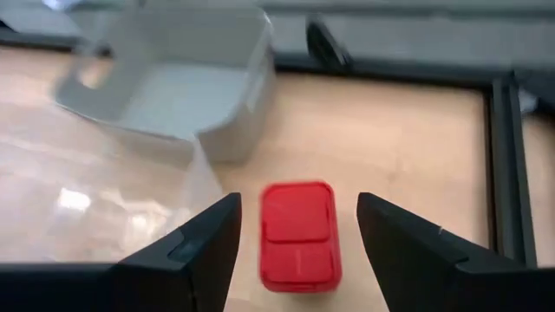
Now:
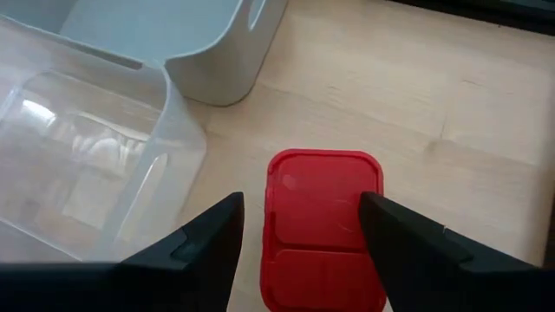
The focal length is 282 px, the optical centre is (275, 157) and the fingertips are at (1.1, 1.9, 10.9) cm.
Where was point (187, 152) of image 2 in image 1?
[209, 201]
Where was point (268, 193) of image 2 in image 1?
[261, 211]
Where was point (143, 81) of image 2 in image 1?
[176, 151]
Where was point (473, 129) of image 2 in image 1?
[420, 162]
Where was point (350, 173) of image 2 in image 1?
[315, 195]
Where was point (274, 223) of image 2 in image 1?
[265, 229]
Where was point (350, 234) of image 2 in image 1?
[316, 231]
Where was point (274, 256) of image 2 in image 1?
[266, 250]
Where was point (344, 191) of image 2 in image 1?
[311, 206]
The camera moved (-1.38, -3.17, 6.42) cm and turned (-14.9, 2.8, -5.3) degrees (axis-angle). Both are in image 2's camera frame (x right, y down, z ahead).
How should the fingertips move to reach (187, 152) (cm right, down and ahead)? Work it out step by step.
Same point in image 1: (209, 201)
Lens distortion: small
Without the rotation = (209, 201) rotated by (14.9, -2.8, 5.3) degrees = (194, 120)
Disparity in y = 120 - 152 = -32 px
Pixels from centre = 120 - 157 = -37 px
Depth = (focal length × move down - pixels from centre × move ahead) / disparity = (282 × (-3.17) - (-37) × 6.42) / (-32) = (-893.94 - (-237.54)) / (-32) = -656.4 / (-32) = 20.5 cm
Right of the camera = (x - centre x) × depth / focal length = (187 - 275) × 20.5 / 282 = -6.4 cm
Down from the camera = (y - centre y) × depth / focal length = (152 - 157) × 20.5 / 282 = -0.4 cm
From the fingertips = (right, down, depth) - fingertips = (-6.4, -0.4, 20.5) - (1.1, 1.9, 10.9) = (-7.5, -2.3, 9.6) cm
Would closing now pinch that exact spot? no
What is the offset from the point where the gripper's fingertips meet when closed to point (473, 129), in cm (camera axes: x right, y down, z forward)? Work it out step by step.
Same point in image 1: (420, 162)
Lens distortion: small
Without the rotation = (420, 162) rotated by (14.9, -2.8, 5.3) degrees = (408, 101)
Disparity in x = 408 - 473 = -65 px
Pixels from centre = 408 - 275 = 133 px
Depth = (focal length × move right - pixels from centre × move ahead) / disparity = (282 × (-1.38) - 133 × 6.42) / (-65) = (-389.16 - 853.86) / (-65) = -1243.02 / (-65) = 19.1 cm
Right of the camera ≈ 13.6 cm
Down from the camera ≈ -1.9 cm
From the fingertips = (right, down, depth) - fingertips = (13.6, -1.9, 19.1) - (1.1, 1.9, 10.9) = (12.5, -3.8, 8.2) cm
Would closing now pinch that exact spot? no
